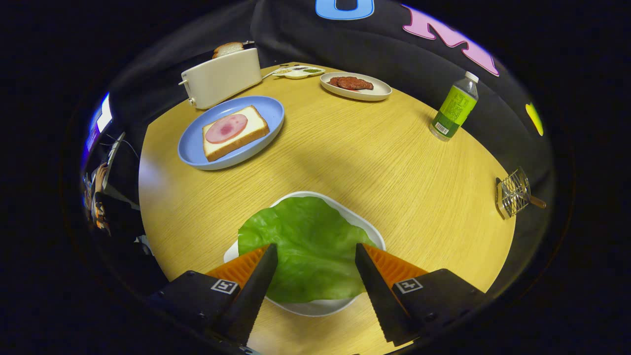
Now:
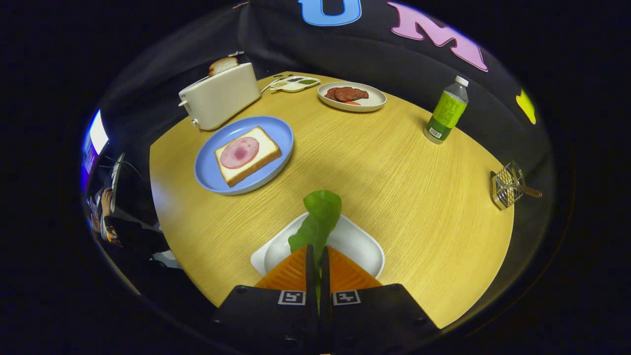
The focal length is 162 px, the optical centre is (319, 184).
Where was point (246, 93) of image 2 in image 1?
[246, 76]
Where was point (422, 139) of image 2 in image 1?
[427, 133]
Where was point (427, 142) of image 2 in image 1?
[432, 137]
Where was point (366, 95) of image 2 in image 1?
[370, 87]
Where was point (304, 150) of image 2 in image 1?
[295, 130]
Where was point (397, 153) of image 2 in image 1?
[398, 143]
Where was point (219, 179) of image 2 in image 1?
[199, 153]
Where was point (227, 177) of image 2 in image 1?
[207, 152]
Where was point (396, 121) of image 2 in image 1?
[399, 113]
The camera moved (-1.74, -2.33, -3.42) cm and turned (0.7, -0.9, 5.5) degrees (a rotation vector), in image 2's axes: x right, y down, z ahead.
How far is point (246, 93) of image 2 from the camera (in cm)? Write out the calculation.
In image 1: (246, 76)
Lens distortion: too large to triangulate
Depth ≈ 35.5 cm
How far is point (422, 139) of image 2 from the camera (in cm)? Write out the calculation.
In image 1: (427, 133)
Lens distortion: too large to triangulate
Depth ≈ 31.4 cm
